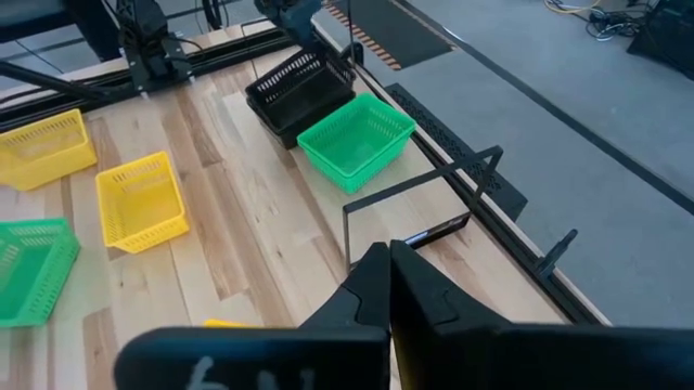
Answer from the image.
Of the spot at pixel [628, 21] and the spot at pixel [305, 203], the more remote from the camera is the spot at pixel [628, 21].
The depth of the spot at pixel [175, 361] is 35 mm.
The scene depth at the spot at pixel [461, 310] is 64 mm.
From the lens, the spot at pixel [356, 148] is about 594 mm away.
The spot at pixel [175, 361] and the spot at pixel [476, 206] sit about 543 mm from each other.
